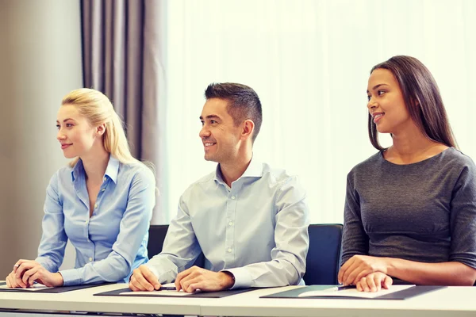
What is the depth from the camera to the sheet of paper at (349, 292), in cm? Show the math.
Opposite edges: (298, 296), (415, 285)
Actual span parallel to the image plane ≈ 28.1 cm
Span in the image = √((415 - 298)² + (296 - 285)²) = 118 px
Focal length ≈ 1150 px
Distance from the camera = focal length · actual span / span in the image = 1150 · 28.1 / 118 = 273.9 cm
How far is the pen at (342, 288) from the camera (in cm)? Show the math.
Opposite edges: (330, 288), (355, 287)
Actual span parallel to the image plane ≈ 6.2 cm
Span in the image = √((355 - 330)² + (288 - 287)²) = 25 px
Distance from the camera = focal length · actual span / span in the image = 1150 · 6.2 / 25 = 285.2 cm
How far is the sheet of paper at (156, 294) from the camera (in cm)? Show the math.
Opposite edges: (119, 293), (194, 294)
Actual span parallel to the image plane ≈ 19.1 cm
Span in the image = √((194 - 119)² + (294 - 293)²) = 75 px
Distance from the camera = focal length · actual span / span in the image = 1150 · 19.1 / 75 = 292.9 cm
